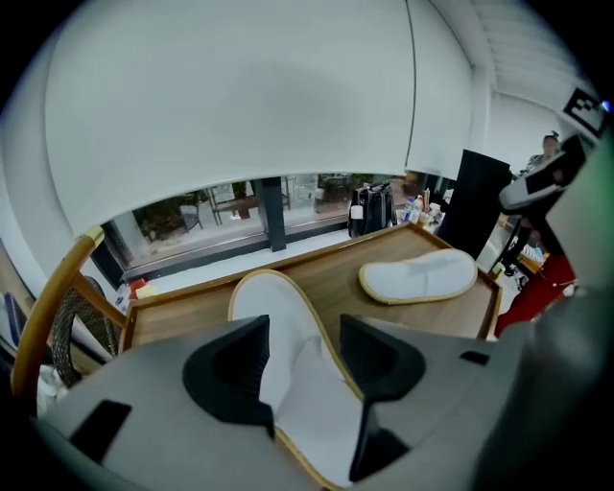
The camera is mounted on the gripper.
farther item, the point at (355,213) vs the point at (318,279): point at (355,213)
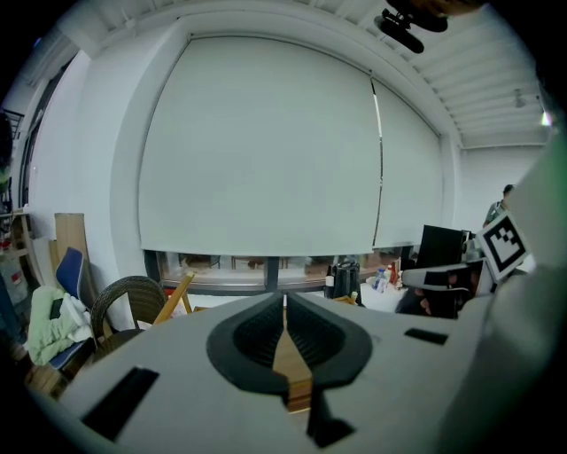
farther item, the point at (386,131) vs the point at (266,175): point at (386,131)
